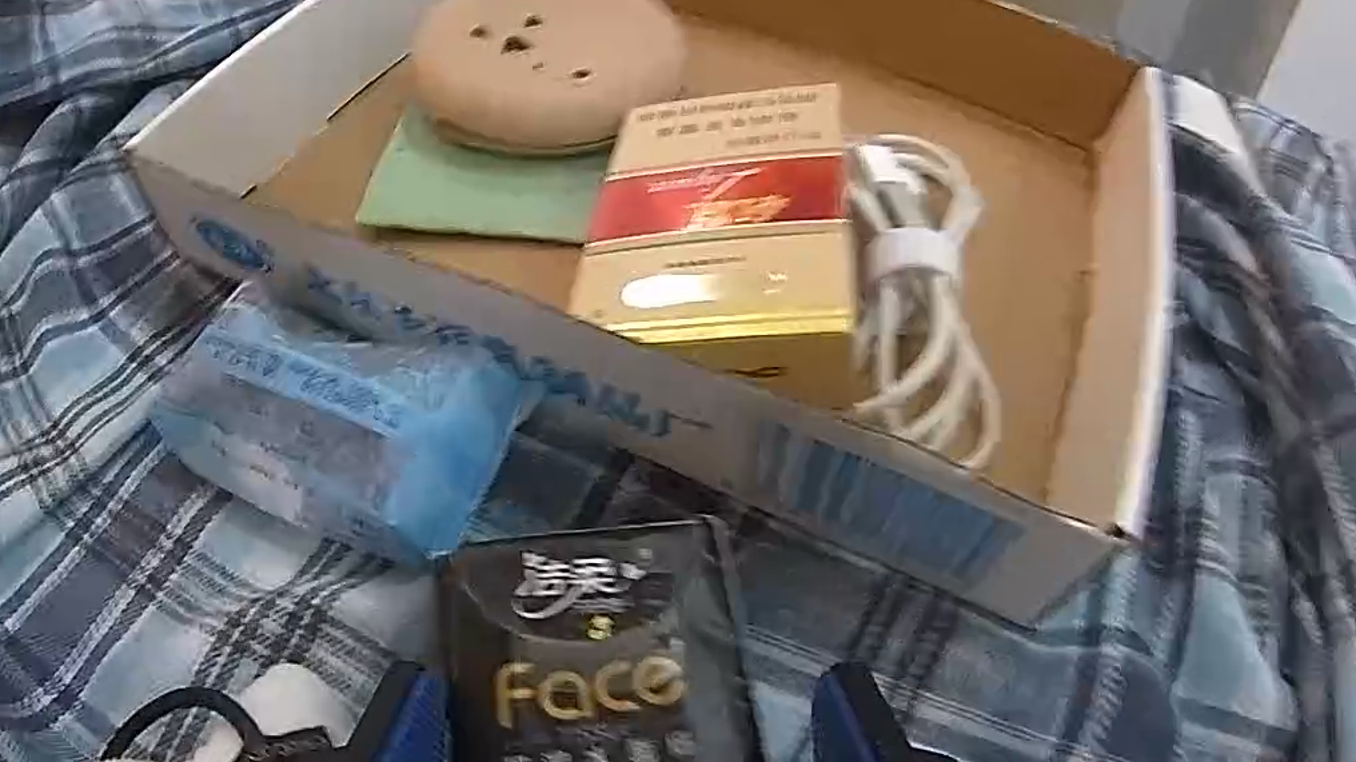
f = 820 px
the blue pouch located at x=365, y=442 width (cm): 3.8
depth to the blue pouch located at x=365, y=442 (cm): 14.1
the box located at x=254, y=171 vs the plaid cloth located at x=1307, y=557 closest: plaid cloth
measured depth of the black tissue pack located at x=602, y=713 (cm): 11.9
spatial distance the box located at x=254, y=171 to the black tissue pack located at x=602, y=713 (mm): 191
